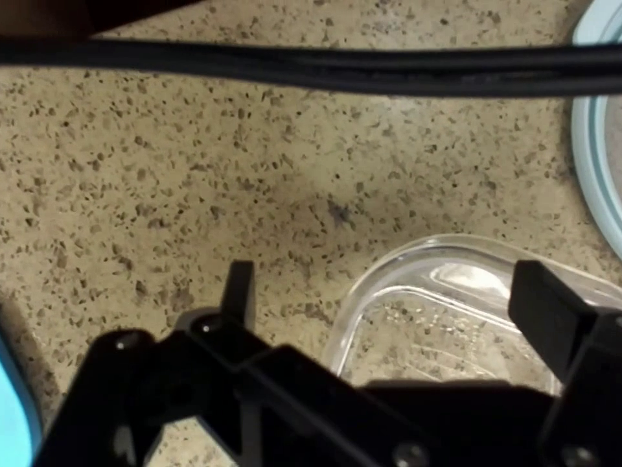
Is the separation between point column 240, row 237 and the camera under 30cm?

Yes

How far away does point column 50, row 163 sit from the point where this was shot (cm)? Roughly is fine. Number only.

22

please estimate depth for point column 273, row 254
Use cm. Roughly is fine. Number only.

22

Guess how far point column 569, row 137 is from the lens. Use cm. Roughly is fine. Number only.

23

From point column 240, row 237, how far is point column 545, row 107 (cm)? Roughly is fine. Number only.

16

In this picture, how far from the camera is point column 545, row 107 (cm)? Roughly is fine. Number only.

23

